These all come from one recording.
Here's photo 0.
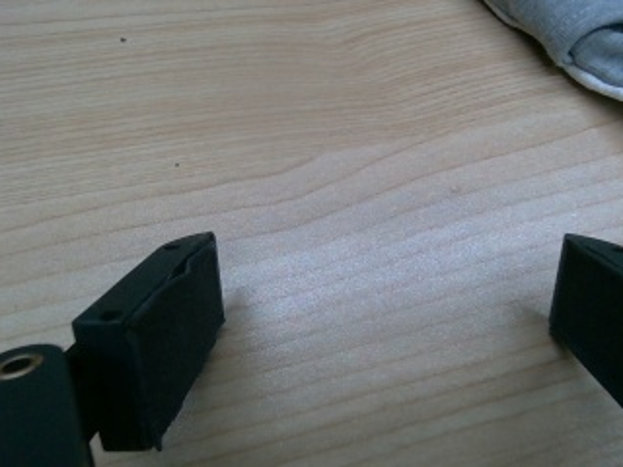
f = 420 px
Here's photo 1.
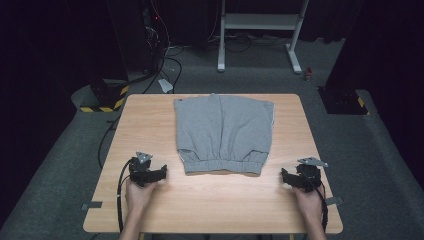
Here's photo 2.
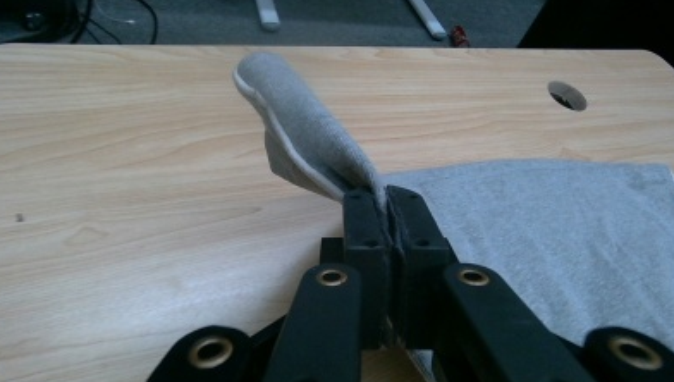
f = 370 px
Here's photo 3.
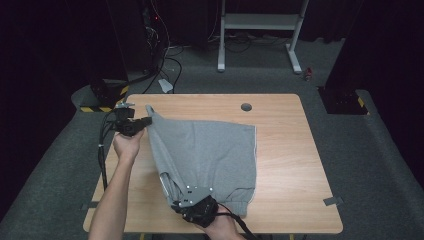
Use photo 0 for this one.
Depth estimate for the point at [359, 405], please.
9.2 centimeters
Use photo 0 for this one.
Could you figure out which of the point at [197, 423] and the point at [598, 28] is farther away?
the point at [598, 28]
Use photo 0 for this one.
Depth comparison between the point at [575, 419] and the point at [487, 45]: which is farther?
the point at [487, 45]
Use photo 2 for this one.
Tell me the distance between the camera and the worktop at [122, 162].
25.5 centimeters
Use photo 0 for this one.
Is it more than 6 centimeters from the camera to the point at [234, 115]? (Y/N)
Y
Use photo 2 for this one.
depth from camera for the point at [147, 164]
25.8 centimeters
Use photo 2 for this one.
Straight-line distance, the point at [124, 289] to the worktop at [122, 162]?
9.1 centimeters
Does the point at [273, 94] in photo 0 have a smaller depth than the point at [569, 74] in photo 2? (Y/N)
Y
